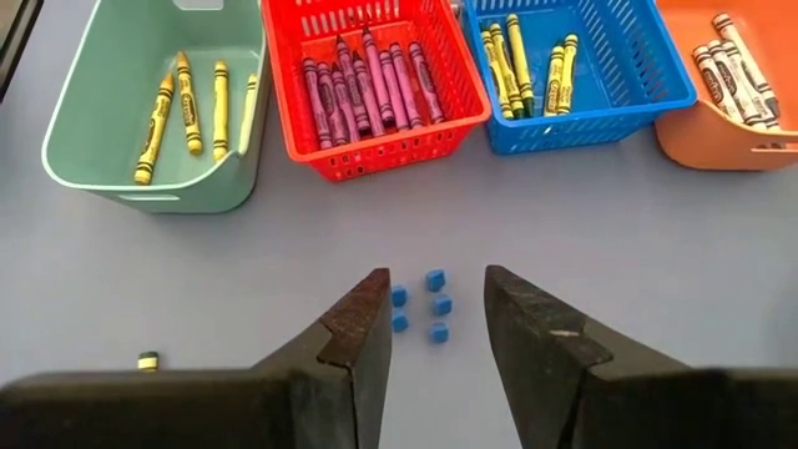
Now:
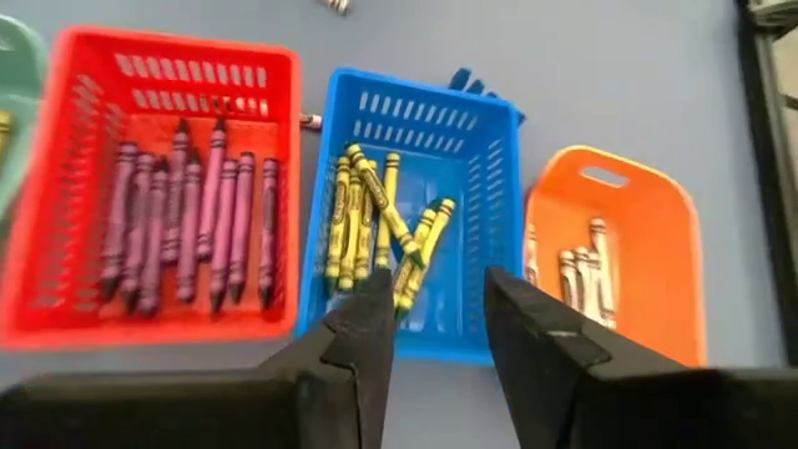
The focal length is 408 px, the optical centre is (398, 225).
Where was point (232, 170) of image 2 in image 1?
[387, 58]
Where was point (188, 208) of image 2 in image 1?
[366, 90]
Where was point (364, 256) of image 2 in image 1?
[515, 93]
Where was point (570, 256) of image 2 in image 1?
[705, 50]
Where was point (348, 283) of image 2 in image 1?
[509, 114]
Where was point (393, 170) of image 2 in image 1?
[514, 26]
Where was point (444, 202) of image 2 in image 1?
[568, 38]
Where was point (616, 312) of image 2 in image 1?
[769, 83]
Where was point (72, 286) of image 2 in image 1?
[311, 146]
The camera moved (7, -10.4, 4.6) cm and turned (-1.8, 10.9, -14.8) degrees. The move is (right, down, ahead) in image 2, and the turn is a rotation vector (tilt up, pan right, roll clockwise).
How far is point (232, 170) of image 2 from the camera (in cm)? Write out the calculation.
In image 1: (387, 58)
Lens distortion: small
With the camera's turn undone = (387, 58) rotated by (1.8, -10.9, 14.8) degrees = (355, 33)
Parallax in y = 33 − 170 = -137 px
Pixels from centre = 33 − 225 = -192 px
Depth = (focal length × move down − pixels from centre × move ahead) / parallax = (408 × (-10.4) − (-192) × 4.6) / (-137) = (-4243.2 − (-883.2)) / (-137) = -3360 / (-137) = 24.5 cm
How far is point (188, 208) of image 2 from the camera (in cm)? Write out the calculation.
In image 1: (366, 90)
Lens distortion: small
With the camera's turn undone = (366, 90) rotated by (1.8, -10.9, 14.8) degrees = (325, 58)
Parallax in y = 58 − 208 = -150 px
Pixels from centre = 58 − 225 = -167 px
Depth = (focal length × move down − pixels from centre × move ahead) / parallax = (408 × (-10.4) − (-167) × 4.6) / (-150) = (-4243.2 − (-768.2)) / (-150) = -3475 / (-150) = 23.2 cm
